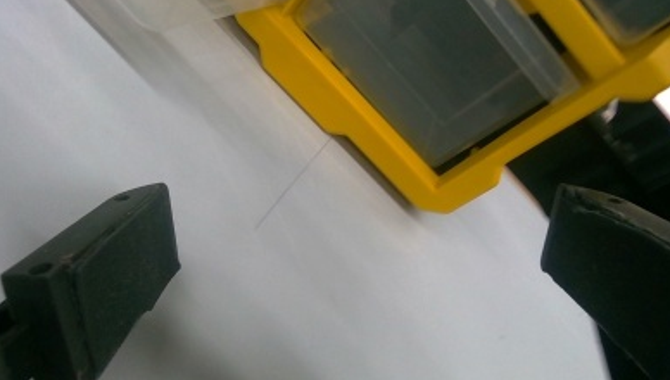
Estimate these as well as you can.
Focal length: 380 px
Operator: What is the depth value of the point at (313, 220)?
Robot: The distance between the lens and the point at (313, 220) is 6.5 inches.
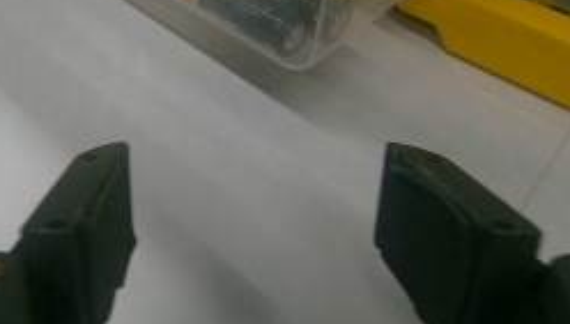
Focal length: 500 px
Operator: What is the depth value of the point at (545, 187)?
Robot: The distance between the lens and the point at (545, 187) is 6.7 inches.
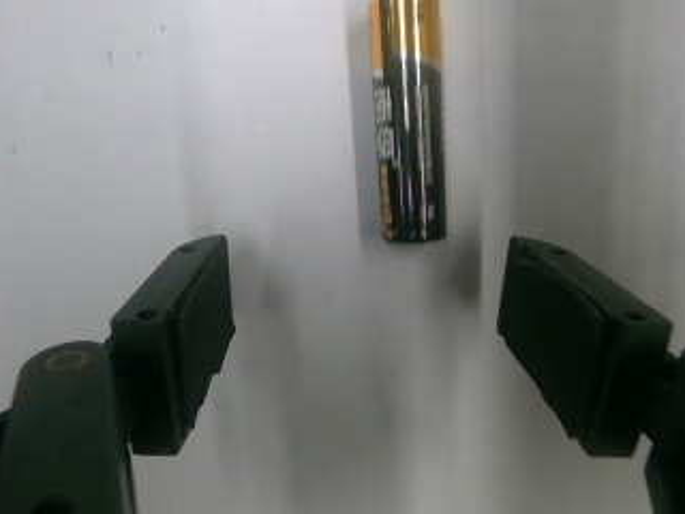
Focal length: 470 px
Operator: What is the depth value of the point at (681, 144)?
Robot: The distance between the lens and the point at (681, 144) is 4.3 inches.
